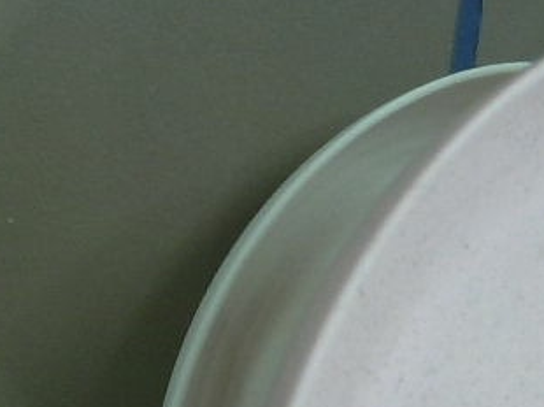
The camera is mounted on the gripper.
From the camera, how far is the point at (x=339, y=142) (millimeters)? ~227 millimeters
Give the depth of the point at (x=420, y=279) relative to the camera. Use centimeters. ~19.7 centimeters
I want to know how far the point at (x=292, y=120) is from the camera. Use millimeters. ~226 millimeters
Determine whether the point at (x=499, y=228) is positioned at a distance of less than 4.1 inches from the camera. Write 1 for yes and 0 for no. 0
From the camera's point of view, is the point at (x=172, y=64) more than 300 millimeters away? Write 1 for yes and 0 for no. 0
